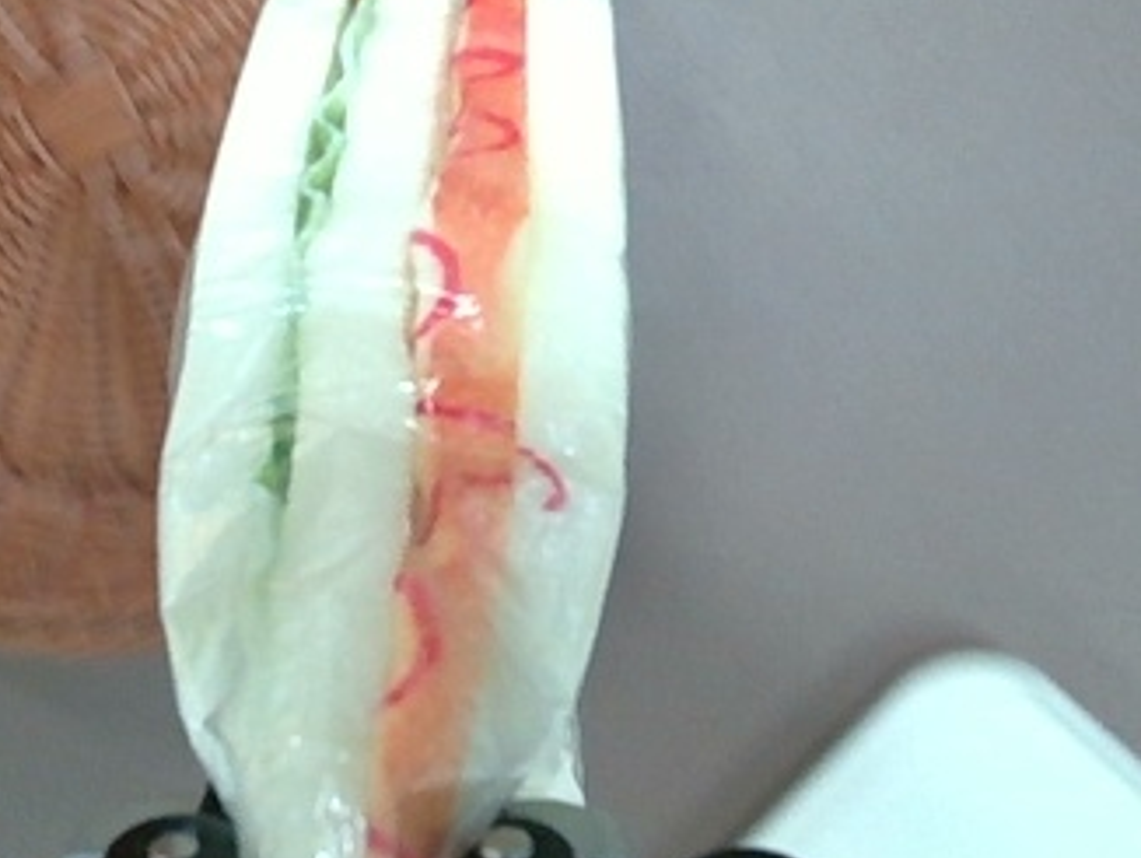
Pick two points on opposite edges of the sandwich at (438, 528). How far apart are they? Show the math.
True span ≈ 4.5 cm
Opposite edges: (159, 528), (617, 528)
Span in the image = 617 − 159 = 458 px
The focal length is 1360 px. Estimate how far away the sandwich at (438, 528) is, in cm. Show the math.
Distance = focal length × true span ÷ span in the image = 1360 × 4.5 ÷ 458 = 13.4 cm
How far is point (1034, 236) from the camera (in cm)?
40.6
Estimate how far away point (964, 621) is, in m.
0.421
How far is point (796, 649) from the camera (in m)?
0.424
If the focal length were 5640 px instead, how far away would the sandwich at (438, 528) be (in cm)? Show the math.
Distance = focal length × true span ÷ span in the image = 5640 × 4.5 ÷ 458 = 55.4 cm
